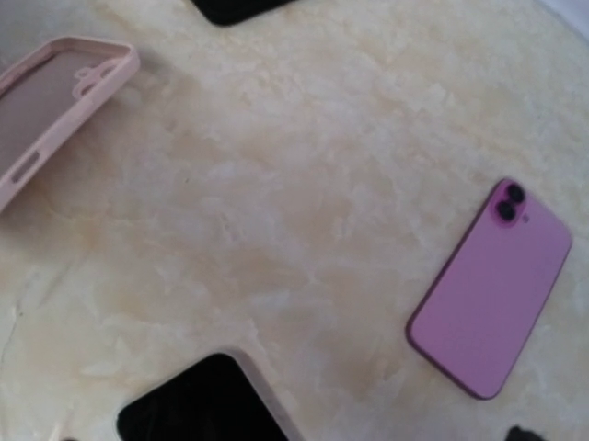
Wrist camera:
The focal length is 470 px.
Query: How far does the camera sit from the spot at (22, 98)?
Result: 24.6 cm.
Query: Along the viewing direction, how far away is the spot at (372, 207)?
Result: 29.1 cm.
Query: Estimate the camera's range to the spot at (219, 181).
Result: 27.6 cm.
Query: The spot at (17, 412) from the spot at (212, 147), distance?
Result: 18.4 cm.
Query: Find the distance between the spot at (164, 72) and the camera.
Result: 29.6 cm.
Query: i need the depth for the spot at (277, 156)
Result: 29.0 cm.
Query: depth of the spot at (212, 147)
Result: 28.3 cm.
